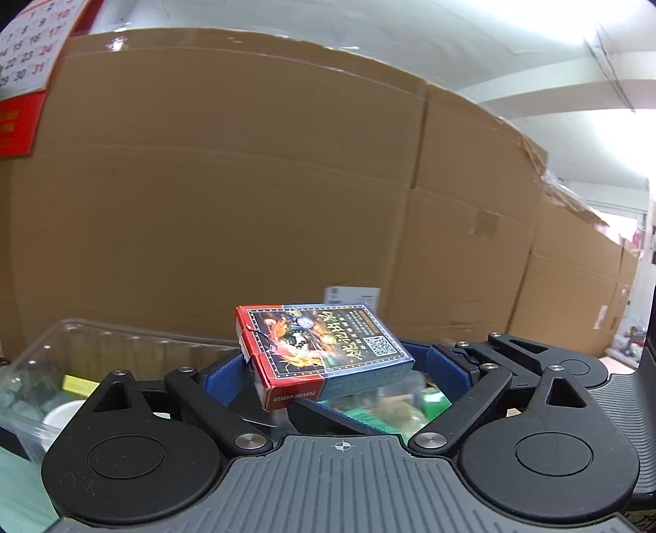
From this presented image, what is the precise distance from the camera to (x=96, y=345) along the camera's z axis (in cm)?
29.5

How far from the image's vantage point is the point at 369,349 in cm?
15.0

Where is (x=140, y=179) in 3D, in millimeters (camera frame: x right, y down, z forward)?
(-240, -119, 297)

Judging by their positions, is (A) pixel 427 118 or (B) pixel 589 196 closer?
(A) pixel 427 118

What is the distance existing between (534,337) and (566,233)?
0.886 ft

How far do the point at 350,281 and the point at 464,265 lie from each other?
0.683 feet

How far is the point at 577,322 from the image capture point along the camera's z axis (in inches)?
28.75

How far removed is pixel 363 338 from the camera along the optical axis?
0.156 meters

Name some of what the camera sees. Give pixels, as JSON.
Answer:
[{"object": "clear plastic bin", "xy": [103, 340]}]

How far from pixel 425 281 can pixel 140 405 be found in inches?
17.55

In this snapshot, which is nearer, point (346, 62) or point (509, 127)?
point (346, 62)

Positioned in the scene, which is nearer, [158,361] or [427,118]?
[158,361]

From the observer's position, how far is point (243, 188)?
0.343 metres

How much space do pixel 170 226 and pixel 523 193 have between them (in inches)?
23.34

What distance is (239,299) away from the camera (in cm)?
37.9

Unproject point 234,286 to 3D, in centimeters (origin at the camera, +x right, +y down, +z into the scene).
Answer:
(-13.4, 1.0, 37.3)

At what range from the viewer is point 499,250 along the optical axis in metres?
0.515

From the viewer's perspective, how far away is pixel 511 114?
56.59 inches
